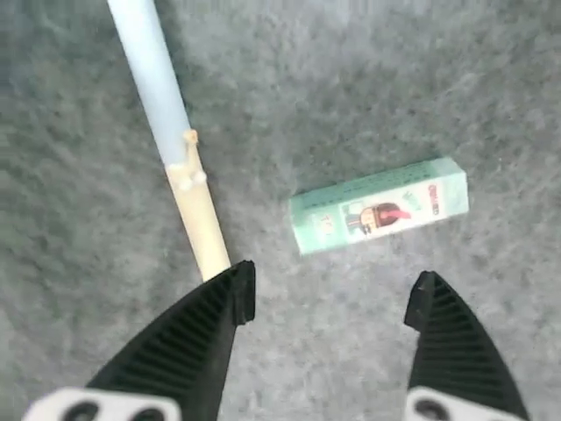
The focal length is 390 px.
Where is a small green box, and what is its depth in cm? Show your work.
Location: (415, 195)
Edges: (293, 228), (466, 181)
Size in the image = sqrt((466 - 293)**2 + (228 - 181)**2) = 179 px
Actual size ~ 6.2 cm
Depth = focal length * actual size / size in the image = 390 * 6.2 / 179 = 13.5 cm
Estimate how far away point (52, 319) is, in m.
0.17
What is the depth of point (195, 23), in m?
0.12
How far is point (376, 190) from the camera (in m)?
0.14
